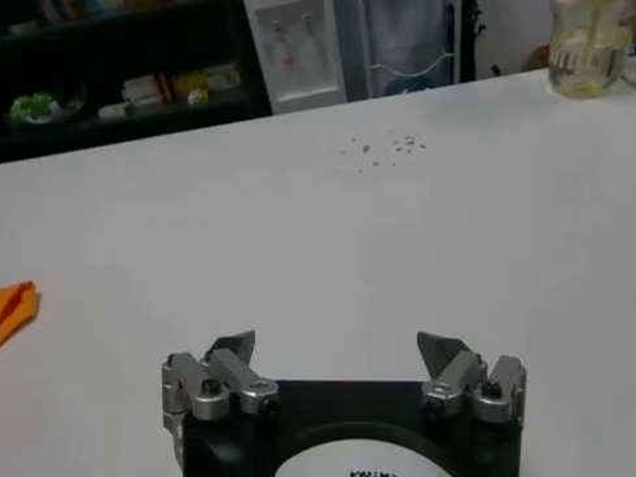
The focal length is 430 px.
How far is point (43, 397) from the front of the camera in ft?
1.096

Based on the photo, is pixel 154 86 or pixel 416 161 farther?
pixel 154 86

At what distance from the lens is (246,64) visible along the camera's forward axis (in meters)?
1.751

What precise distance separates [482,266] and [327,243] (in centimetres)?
14.2

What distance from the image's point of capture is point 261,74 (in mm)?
1805

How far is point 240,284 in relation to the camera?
392 mm

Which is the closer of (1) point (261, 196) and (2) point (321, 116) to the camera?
(1) point (261, 196)

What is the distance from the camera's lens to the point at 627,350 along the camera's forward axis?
27.4 centimetres

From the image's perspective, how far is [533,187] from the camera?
0.420m

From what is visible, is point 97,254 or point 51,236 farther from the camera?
point 51,236

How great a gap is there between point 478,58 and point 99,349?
1956 millimetres

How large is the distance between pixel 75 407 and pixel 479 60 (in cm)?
200.6

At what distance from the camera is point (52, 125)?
1.866 m

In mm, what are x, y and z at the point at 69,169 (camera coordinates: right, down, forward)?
(-394, -110, 675)

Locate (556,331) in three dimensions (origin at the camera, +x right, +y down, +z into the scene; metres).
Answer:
(0.165, 0.064, 0.294)

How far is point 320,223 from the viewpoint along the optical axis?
17.37 inches

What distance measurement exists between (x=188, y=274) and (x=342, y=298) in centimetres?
16.0

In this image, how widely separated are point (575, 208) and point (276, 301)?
0.280 m

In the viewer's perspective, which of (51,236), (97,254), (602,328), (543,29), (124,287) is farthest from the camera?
(543,29)

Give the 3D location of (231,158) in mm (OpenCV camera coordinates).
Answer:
(-120, -110, 594)

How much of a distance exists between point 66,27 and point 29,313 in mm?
1655

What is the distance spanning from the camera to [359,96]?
1943mm

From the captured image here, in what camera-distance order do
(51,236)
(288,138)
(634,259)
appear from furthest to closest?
(288,138)
(51,236)
(634,259)
